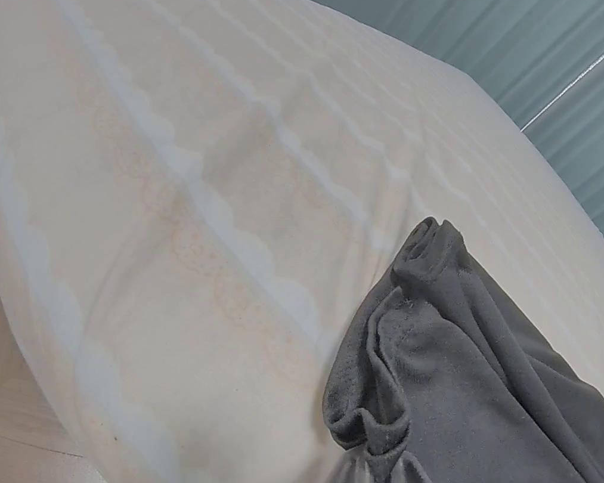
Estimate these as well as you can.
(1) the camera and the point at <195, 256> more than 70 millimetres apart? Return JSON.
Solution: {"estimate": true}
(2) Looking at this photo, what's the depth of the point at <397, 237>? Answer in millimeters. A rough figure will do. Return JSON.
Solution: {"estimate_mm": 190}
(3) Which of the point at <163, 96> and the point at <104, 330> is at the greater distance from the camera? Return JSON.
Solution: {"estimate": "point at <163, 96>"}
